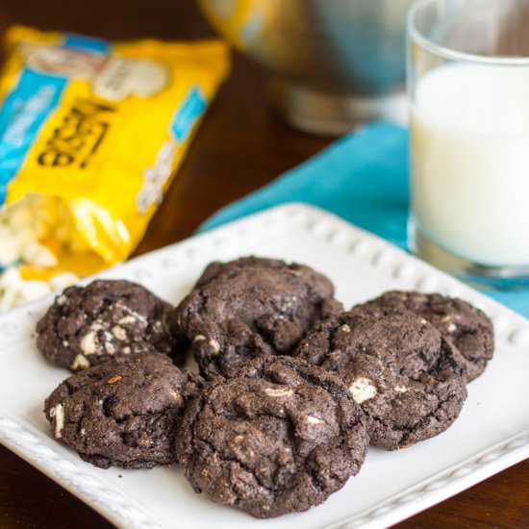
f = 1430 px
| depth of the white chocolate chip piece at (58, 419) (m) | 0.552 |
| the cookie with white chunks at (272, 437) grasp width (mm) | 68 |
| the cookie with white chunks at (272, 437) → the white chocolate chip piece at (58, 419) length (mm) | 90 |
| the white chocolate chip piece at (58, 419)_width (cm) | 0.5 |
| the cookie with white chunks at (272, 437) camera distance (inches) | 20.4 |
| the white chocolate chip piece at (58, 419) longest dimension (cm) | 1.3 |
